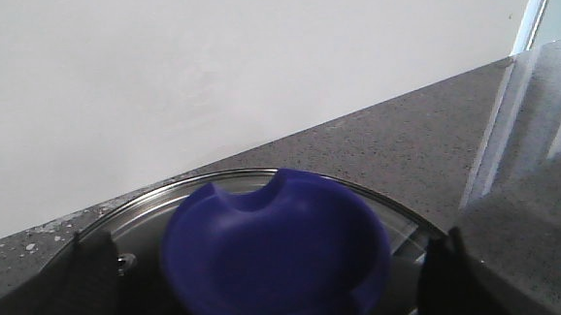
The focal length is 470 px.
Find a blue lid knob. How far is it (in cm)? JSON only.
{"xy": [278, 255], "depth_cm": 13.4}
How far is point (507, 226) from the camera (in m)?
0.411
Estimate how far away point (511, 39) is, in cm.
68.2
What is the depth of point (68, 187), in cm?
40.3
